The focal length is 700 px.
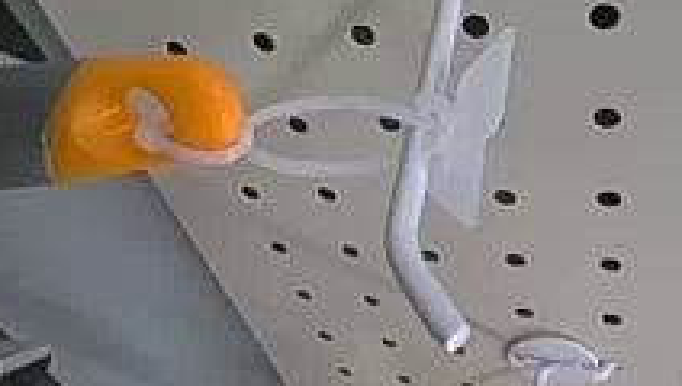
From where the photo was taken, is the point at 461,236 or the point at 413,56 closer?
the point at 413,56

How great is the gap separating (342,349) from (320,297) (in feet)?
0.124

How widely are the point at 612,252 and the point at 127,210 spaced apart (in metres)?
0.216

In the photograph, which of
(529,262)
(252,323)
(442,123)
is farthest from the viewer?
(252,323)

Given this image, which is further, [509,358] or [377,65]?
[509,358]

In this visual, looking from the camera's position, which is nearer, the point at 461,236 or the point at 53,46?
the point at 461,236

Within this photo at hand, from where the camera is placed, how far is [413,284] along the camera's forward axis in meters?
0.084

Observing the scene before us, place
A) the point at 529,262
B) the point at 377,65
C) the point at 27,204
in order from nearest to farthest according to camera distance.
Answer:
1. the point at 377,65
2. the point at 529,262
3. the point at 27,204

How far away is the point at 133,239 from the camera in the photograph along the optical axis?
344 mm

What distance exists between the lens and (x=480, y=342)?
266mm

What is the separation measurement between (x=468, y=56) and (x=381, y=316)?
12.9 centimetres

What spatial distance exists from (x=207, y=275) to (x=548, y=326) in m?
0.173

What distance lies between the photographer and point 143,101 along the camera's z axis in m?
0.112

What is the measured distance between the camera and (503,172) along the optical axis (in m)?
0.198

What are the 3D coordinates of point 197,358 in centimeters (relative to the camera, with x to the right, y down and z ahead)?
(-8.8, 10.2, 42.6)

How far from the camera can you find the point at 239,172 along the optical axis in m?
0.233

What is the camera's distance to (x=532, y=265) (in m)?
0.223

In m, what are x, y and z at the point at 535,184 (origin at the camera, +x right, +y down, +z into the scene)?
(0.055, -0.002, 0.198)

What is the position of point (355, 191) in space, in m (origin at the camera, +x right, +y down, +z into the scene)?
(0.005, 0.000, 0.223)

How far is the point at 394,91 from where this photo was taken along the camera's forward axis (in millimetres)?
190

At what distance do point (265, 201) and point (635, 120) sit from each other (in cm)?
12.2

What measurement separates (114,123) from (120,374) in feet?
1.372

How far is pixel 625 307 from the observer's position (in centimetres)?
22.5
